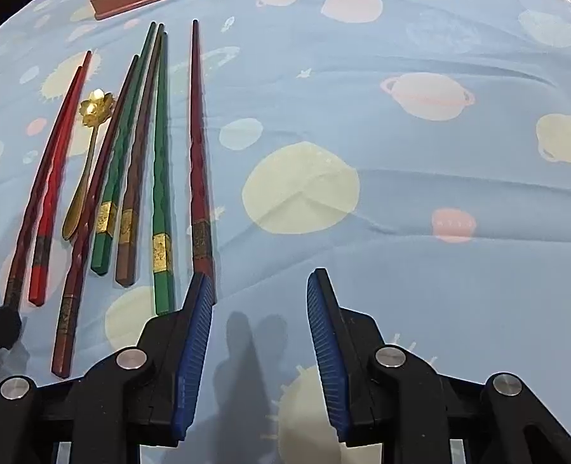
Work out how far point (520, 278) is from the camera's viewpoint. [inches] Answer in a sentence. Along the camera's viewing axis, point (520, 278) is 5.6 inches out.
Distance of point (317, 238) from the lens? [inches] Answer in a sentence. Point (317, 238) sits 6.6 inches from the camera.
Please report the distance between the lens and point (124, 309). [inches] Answer in a sentence. The depth at point (124, 309) is 6.5 inches.
For this image, determine the depth of point (486, 204). [inches] Answer in a sentence. Looking through the camera, point (486, 204) is about 6.3 inches away.
Between point (265, 16) and point (119, 137), what's closest to the camera? Answer in a sentence. In this photo, of point (265, 16) and point (119, 137), the one closer to the camera is point (119, 137).
